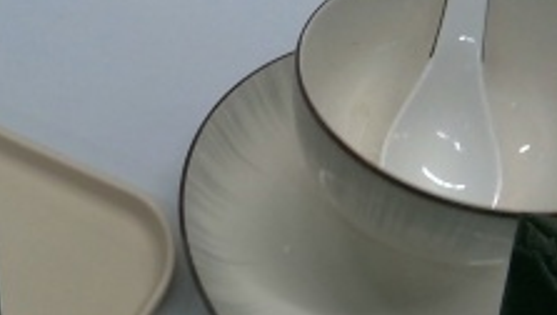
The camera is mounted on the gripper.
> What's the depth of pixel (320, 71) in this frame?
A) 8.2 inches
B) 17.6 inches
A)
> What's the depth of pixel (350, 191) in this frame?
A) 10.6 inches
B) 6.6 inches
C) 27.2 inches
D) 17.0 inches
B)
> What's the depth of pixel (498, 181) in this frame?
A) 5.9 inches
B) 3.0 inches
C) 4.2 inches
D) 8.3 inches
D)
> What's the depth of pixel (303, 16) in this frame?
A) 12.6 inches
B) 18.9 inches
A)
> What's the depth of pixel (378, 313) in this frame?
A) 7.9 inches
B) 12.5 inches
A)
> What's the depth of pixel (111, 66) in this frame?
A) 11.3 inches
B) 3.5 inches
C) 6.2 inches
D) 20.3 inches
A)
